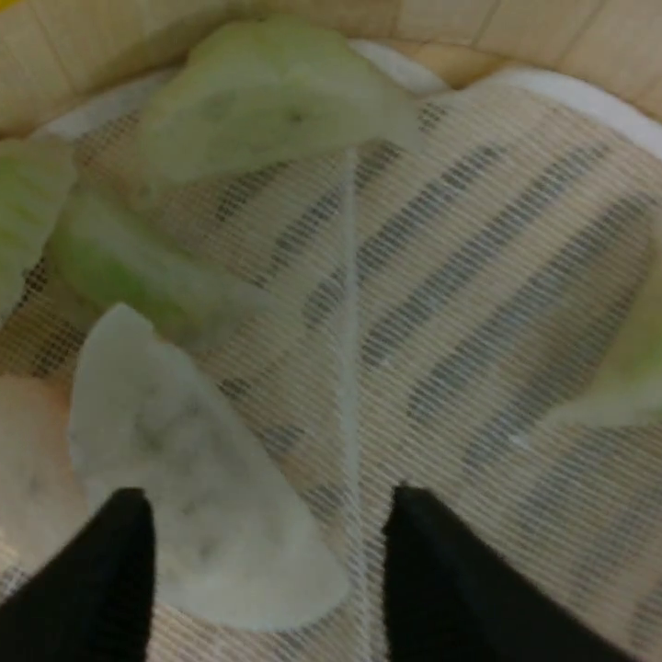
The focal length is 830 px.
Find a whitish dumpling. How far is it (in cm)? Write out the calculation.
Position in the image: (248, 566)
Endpoints: (83, 347), (287, 628)
Size in the image = √((287 − 83)² + (628 − 347)²) = 347 px
Actual size ≈ 5.8 cm
Depth = focal length × actual size ÷ size in the image = 830 × 5.8 ÷ 347 = 13.9 cm
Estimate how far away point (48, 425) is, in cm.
14.3
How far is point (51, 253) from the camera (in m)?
0.15
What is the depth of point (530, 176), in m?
0.16
